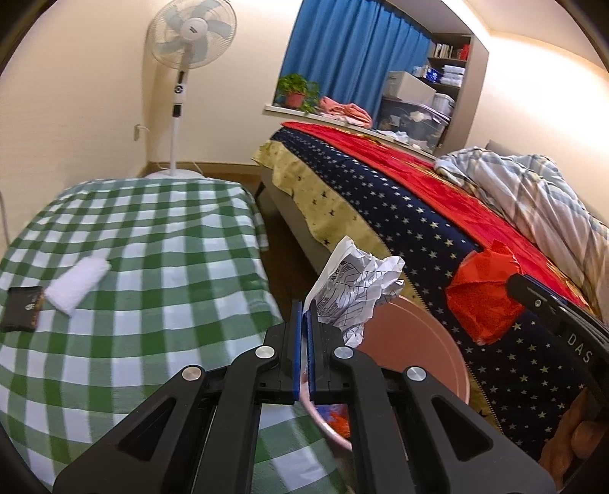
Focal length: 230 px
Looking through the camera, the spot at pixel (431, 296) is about 13 inches away.
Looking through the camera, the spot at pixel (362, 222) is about 18 inches away.
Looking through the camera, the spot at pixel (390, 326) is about 14 inches away.
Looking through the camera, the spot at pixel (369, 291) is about 5 inches away.
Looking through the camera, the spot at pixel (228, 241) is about 13 inches away.
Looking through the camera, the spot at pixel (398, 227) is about 15 inches away.
